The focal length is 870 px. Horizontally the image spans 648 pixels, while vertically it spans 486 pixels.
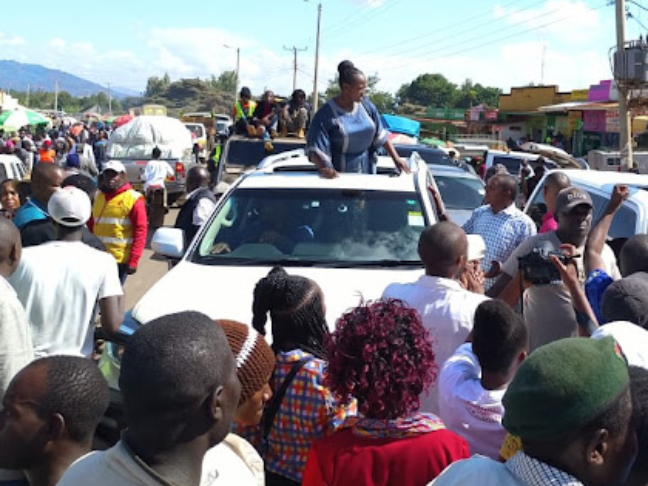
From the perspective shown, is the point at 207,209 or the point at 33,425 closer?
the point at 33,425

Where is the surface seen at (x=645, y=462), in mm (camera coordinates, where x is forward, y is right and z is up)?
(2150, 801, -547)

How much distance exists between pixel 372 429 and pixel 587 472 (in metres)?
0.86

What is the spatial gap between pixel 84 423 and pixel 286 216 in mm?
3671

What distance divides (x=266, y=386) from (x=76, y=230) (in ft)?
10.5

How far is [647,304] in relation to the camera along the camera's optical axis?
3783 millimetres

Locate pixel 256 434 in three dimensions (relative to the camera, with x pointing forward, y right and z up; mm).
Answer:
(3071, -223, -649)

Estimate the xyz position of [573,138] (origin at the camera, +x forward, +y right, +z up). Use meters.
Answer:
(40.13, 11.79, 4.94)

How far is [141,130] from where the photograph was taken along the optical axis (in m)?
22.4

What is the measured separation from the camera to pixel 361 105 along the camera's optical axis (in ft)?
23.6

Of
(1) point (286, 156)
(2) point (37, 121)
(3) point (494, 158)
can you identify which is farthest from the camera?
(2) point (37, 121)

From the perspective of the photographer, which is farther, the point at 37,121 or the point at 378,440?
the point at 37,121

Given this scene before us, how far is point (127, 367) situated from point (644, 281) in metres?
2.71

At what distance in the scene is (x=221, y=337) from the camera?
6.82 feet

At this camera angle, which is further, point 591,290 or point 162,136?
point 162,136

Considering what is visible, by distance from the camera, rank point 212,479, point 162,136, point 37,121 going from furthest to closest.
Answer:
point 37,121 > point 162,136 > point 212,479

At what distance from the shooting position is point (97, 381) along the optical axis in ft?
8.69

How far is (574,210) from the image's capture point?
4797 mm

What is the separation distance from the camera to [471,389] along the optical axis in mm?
3172

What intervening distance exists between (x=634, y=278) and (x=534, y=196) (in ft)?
11.5

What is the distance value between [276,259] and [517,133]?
41.9 metres

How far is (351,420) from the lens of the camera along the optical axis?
263cm

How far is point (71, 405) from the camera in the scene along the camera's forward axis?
8.35 ft
